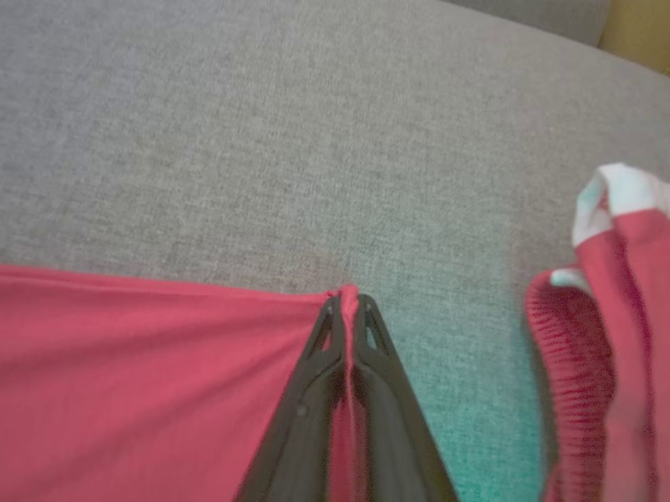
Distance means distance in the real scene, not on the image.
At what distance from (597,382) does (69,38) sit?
0.676 feet

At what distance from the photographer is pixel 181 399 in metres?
0.09

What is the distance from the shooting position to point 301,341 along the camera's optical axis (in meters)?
0.10

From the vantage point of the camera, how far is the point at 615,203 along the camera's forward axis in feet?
0.27

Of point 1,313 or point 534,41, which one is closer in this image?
point 1,313

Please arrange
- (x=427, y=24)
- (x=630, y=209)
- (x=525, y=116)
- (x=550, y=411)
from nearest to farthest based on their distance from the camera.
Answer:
1. (x=630, y=209)
2. (x=550, y=411)
3. (x=525, y=116)
4. (x=427, y=24)

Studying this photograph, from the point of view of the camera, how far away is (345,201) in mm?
117

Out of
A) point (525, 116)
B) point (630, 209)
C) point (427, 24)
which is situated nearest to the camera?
point (630, 209)

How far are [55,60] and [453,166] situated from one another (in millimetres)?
148

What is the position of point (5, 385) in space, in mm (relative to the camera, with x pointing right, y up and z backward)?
(-81, -33, -81)

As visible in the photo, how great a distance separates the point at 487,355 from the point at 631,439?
4.2 cm

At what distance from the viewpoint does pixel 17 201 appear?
3.98 inches

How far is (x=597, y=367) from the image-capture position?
0.09m

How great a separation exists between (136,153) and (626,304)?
14.2 centimetres

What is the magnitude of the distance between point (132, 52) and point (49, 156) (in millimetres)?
51

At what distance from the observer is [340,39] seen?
0.15 metres

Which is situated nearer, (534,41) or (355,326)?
(355,326)

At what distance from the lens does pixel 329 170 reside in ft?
0.40

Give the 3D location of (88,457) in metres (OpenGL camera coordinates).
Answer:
(-0.059, -0.049, -0.078)

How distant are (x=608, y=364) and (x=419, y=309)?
0.05m

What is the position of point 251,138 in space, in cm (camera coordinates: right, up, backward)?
(-2.8, 3.8, -12.2)

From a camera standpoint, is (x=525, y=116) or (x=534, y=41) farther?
(x=534, y=41)

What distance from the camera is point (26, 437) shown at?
7.7 centimetres
